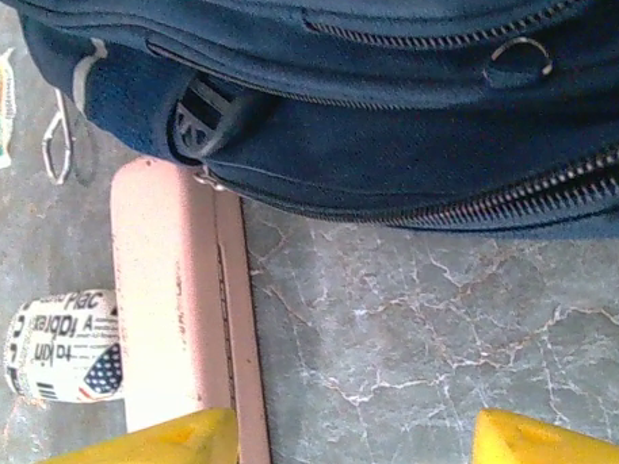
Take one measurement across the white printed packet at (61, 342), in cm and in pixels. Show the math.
True size ≈ 6.1 cm
Edge pixels: (57, 295), (66, 401)
Size in the image = √((66 − 57)² + (401 − 295)²) = 106 px
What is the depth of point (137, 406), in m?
0.23
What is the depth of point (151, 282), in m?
0.22
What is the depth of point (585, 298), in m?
0.14
